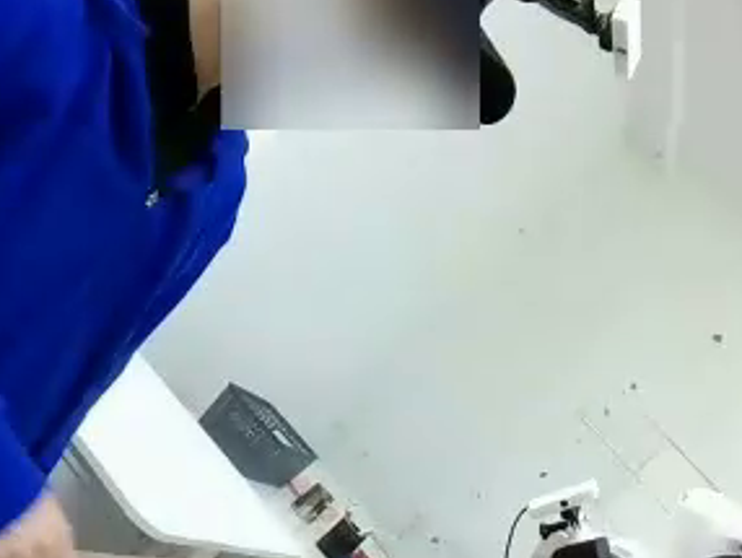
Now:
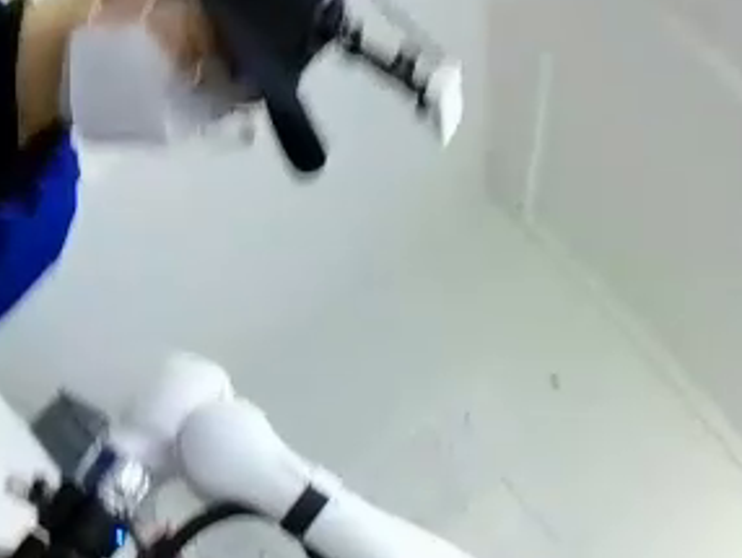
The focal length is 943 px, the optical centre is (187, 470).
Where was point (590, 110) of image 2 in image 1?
[727, 57]
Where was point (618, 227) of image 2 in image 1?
out of view
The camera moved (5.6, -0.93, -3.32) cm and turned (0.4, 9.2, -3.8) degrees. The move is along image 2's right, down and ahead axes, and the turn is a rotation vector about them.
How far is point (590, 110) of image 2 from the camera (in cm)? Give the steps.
Same point in image 1: (727, 57)
Lens distortion: too large to triangulate
Estimated depth ≈ 243.9 cm
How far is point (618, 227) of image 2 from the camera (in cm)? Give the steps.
Same point in image 1: out of view, so can't triangulate
Estimated depth ≈ 285.4 cm
